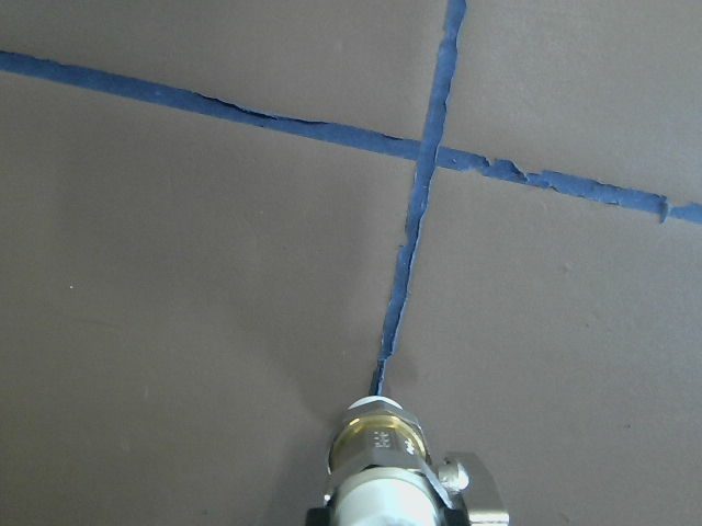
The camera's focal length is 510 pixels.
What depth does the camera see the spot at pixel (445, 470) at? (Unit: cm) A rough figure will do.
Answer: 22 cm
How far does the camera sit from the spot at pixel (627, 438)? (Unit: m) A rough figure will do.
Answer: 0.26 m
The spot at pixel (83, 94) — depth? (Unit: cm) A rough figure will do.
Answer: 25 cm
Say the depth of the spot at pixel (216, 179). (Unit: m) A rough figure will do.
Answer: 0.25 m
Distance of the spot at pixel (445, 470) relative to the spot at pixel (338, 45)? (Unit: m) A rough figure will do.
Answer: 0.21 m
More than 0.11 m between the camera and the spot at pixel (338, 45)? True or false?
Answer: True
